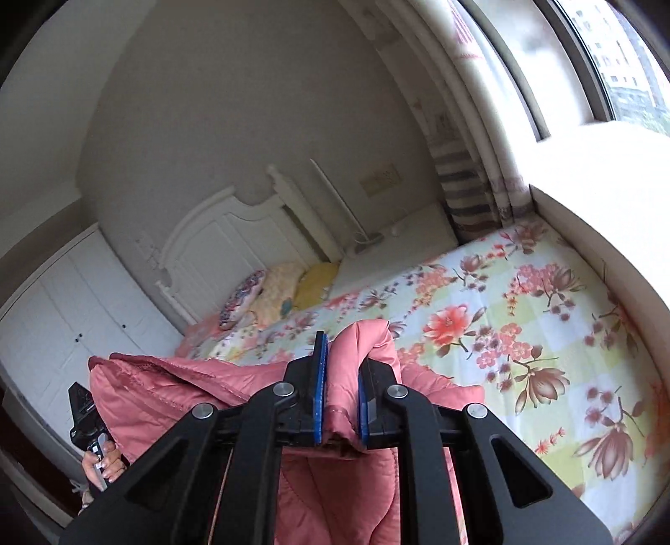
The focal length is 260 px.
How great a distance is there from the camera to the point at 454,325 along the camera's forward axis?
345mm

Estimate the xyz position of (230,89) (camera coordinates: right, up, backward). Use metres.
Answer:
(-0.527, 0.907, -0.936)

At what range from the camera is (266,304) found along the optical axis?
1.157 meters

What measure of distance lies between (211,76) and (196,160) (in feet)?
1.603

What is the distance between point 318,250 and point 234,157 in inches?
25.96

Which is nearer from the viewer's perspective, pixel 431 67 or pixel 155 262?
pixel 431 67

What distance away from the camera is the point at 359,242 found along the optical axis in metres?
1.233

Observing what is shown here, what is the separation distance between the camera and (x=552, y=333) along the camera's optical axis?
0.736ft

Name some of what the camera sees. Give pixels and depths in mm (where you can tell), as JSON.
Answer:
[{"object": "bed", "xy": [523, 319], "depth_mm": 270}, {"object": "pink quilted coat", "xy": [175, 386]}, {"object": "white headboard", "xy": [217, 235], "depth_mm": 1385}]

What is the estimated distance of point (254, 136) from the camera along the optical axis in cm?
106.5

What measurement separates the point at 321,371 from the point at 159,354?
257.0 centimetres

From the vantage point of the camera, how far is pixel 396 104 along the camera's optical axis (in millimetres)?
875

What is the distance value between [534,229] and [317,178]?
0.964 m

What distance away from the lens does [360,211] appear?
1.177 metres

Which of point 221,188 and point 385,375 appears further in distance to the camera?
point 221,188

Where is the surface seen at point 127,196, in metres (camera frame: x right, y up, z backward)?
(-1.618, 0.610, -1.415)

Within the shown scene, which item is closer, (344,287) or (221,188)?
(344,287)

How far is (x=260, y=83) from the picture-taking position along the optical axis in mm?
906
